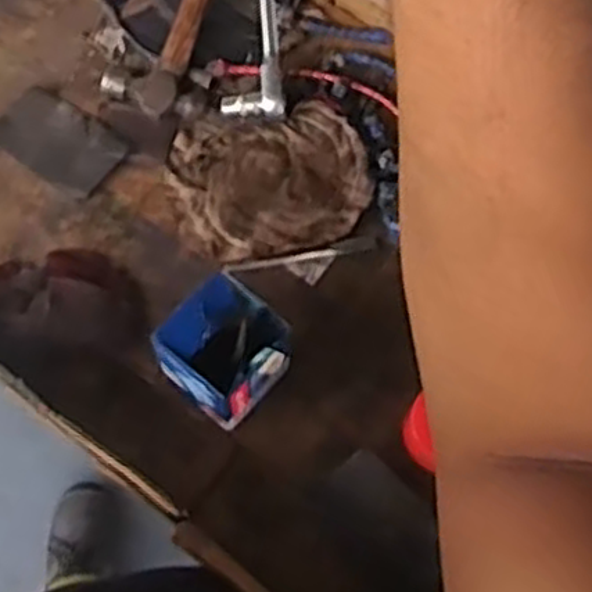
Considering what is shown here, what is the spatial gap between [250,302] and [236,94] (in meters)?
0.22

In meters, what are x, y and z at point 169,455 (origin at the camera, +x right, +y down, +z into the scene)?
(-0.101, 0.127, 0.753)

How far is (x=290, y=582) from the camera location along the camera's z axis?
2.414 ft

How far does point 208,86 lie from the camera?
821 millimetres

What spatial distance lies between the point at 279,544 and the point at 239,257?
0.766ft

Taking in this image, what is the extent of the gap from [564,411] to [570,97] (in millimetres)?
105

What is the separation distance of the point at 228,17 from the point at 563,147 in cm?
62.8

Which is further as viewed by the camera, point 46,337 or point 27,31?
point 27,31

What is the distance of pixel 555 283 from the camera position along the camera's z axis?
296mm

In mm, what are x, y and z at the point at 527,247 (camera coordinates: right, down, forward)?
(72, -15, 295)

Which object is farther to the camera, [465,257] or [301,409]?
[301,409]

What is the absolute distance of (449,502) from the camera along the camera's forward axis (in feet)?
1.18

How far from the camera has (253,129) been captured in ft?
2.70

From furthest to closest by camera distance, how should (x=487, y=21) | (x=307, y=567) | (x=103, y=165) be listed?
(x=103, y=165) → (x=307, y=567) → (x=487, y=21)

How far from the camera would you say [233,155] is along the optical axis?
2.661 feet

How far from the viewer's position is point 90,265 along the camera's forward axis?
77.8 cm

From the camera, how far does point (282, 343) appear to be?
2.226ft

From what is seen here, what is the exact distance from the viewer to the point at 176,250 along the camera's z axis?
795mm

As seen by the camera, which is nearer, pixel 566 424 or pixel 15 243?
pixel 566 424

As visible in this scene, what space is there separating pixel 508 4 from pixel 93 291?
557mm

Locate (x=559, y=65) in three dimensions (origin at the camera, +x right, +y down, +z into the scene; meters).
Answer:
(0.076, -0.066, 0.274)

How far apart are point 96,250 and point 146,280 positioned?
0.167ft

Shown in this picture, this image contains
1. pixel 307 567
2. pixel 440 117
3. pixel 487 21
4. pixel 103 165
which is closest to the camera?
pixel 487 21
